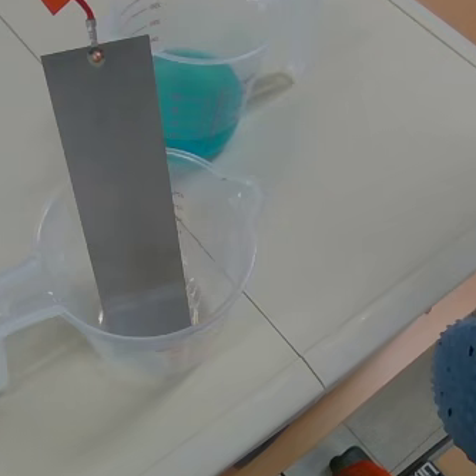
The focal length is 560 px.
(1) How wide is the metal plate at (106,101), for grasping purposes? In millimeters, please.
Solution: 42 mm.
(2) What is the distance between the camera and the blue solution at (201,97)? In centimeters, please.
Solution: 31.8 cm.
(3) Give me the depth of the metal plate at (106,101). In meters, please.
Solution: 0.229 m.
